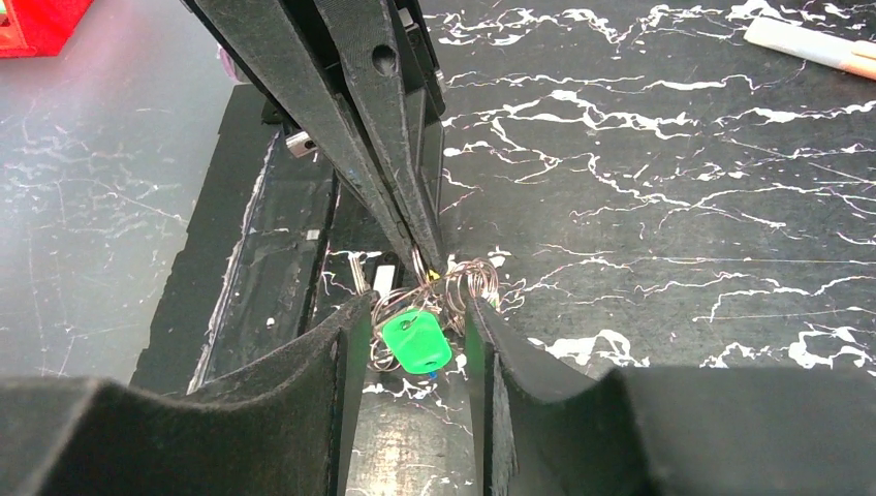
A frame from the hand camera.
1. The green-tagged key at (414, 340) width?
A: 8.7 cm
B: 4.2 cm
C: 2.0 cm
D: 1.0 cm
C
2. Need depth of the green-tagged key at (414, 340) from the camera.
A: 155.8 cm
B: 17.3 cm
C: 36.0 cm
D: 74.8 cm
B
